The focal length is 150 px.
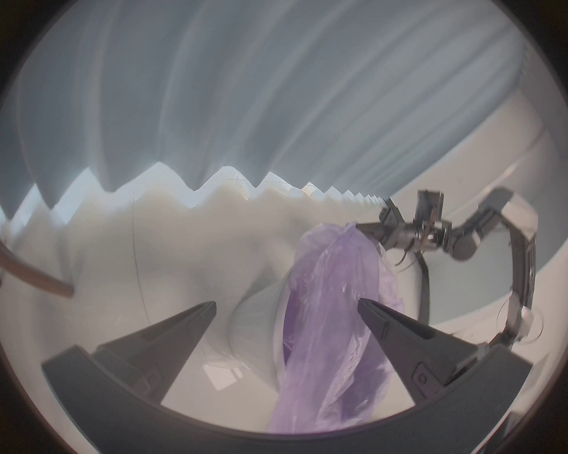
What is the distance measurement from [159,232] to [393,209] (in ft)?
1.62

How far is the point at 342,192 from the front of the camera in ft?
3.23

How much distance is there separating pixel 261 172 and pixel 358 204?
89.7 centimetres

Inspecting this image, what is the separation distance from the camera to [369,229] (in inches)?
10.60

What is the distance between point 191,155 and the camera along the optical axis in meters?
0.31

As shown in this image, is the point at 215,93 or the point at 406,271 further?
the point at 406,271

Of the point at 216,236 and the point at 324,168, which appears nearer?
the point at 216,236

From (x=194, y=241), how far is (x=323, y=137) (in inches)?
20.41

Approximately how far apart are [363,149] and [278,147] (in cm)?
43.0

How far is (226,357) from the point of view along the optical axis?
0.793ft

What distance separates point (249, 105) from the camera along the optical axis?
305 mm

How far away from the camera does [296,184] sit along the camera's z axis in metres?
0.64

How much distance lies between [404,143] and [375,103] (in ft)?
1.51

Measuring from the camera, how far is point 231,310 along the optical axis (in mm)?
302

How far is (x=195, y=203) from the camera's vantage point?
38.1 cm

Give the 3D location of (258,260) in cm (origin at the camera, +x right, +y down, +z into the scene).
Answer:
(-6.9, 9.0, 40.8)

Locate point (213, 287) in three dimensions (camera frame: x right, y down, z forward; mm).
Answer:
(-156, 133, 307)

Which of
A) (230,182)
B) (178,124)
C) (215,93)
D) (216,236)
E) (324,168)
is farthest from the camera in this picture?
(324,168)

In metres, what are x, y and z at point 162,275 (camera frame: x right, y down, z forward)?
(-0.252, 0.101, 0.256)

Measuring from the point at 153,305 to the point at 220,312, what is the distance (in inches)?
5.54

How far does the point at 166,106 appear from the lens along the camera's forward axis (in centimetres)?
21.7

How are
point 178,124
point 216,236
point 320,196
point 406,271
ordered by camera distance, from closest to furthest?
point 178,124 → point 216,236 → point 320,196 → point 406,271

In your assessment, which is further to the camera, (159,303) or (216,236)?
(216,236)
